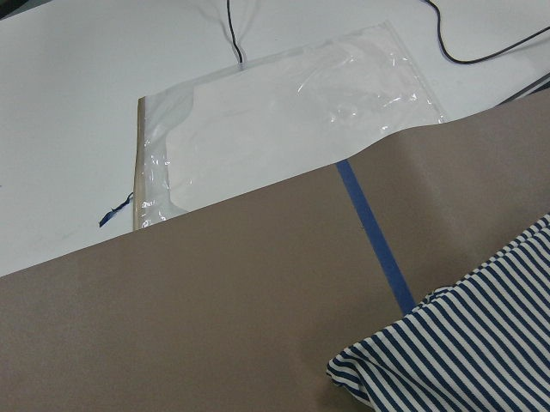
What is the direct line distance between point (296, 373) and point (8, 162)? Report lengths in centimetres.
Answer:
54.7 cm
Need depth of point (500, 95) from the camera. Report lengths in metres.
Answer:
0.458 m
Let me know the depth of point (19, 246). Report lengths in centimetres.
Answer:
49.6 cm
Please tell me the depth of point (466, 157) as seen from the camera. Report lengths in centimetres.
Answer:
30.2 cm
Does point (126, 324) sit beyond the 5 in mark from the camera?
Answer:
Yes
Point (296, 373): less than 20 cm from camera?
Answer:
No
